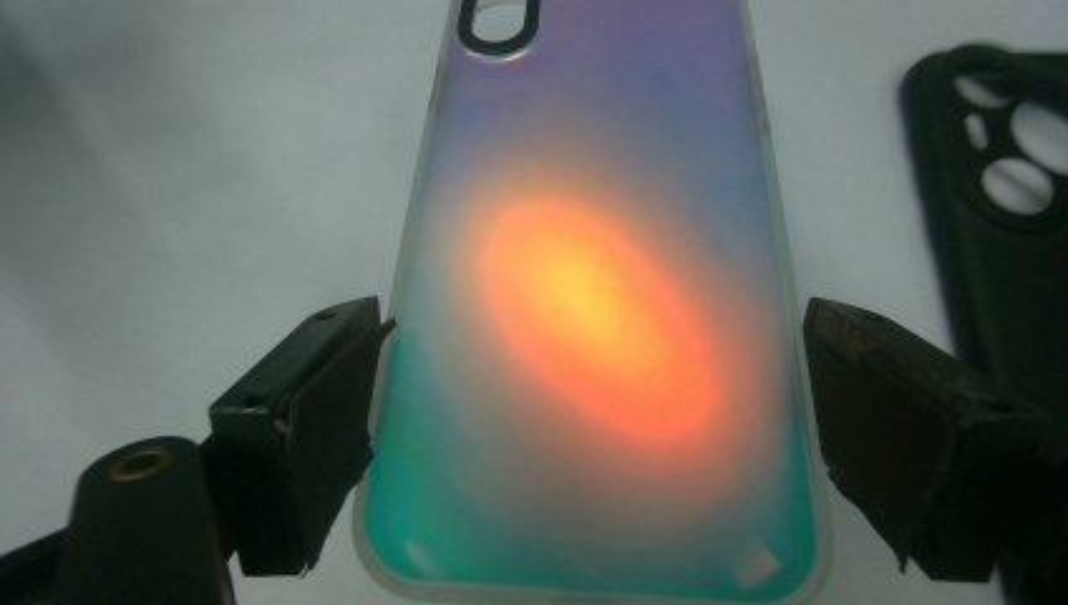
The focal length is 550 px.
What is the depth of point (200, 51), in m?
0.190
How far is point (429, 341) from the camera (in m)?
0.092
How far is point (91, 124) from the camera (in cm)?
18.0
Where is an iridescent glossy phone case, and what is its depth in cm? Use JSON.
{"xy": [590, 472], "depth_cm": 8.3}
